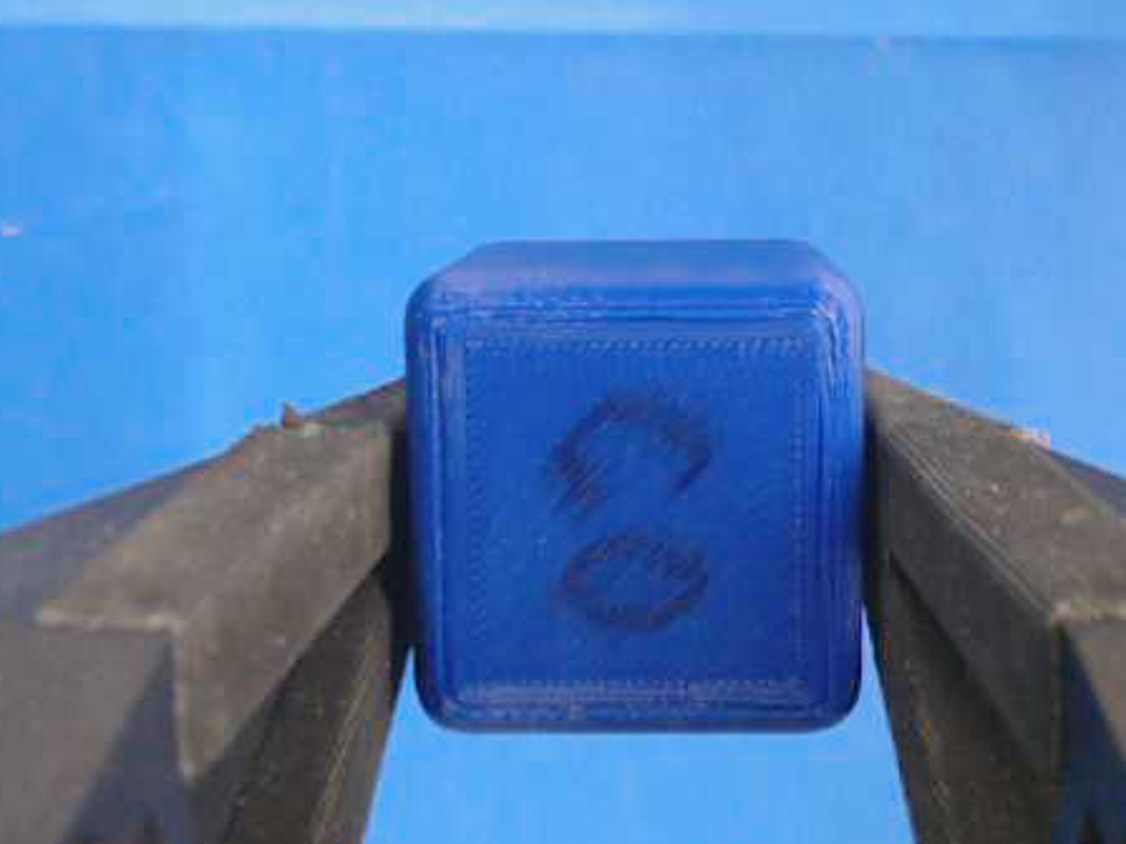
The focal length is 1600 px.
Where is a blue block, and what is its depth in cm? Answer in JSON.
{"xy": [636, 484], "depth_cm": 13.1}
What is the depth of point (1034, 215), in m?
0.308
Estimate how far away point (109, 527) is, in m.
0.110
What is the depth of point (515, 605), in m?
0.132
